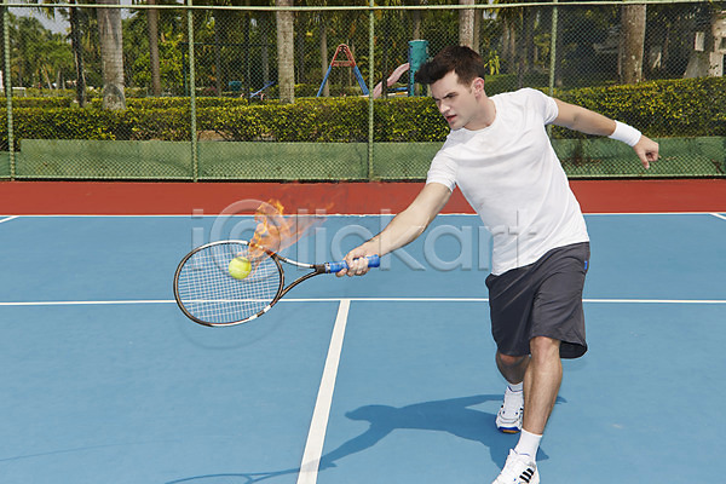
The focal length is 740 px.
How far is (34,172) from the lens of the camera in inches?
540

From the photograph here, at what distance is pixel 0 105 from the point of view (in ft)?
50.2

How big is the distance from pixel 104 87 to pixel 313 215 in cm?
641

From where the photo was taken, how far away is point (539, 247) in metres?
3.49

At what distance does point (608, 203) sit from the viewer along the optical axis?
1157 cm

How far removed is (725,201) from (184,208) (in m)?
8.33

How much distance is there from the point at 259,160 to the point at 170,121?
191 centimetres

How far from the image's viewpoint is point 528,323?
11.6ft

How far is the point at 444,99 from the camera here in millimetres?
3377

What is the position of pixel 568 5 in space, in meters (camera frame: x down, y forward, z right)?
(-4.05, 12.70, 3.51)

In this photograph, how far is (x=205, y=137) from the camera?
13.9 metres

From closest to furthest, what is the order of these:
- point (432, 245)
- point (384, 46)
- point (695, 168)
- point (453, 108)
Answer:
point (453, 108) → point (432, 245) → point (695, 168) → point (384, 46)

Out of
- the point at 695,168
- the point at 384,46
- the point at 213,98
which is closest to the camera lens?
the point at 695,168

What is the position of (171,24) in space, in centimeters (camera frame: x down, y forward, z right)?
(-1249, 4266, -1103)

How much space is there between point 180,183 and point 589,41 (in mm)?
8223

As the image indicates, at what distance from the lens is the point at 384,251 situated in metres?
3.28

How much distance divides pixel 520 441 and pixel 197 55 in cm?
1997

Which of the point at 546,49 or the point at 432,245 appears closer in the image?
the point at 432,245

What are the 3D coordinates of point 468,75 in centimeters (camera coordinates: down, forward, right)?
(-75, 335, 48)

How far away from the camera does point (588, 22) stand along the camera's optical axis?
1394 centimetres

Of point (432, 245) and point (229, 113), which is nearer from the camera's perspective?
point (432, 245)

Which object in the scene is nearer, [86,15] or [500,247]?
[500,247]

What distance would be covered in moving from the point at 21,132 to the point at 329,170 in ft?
19.6
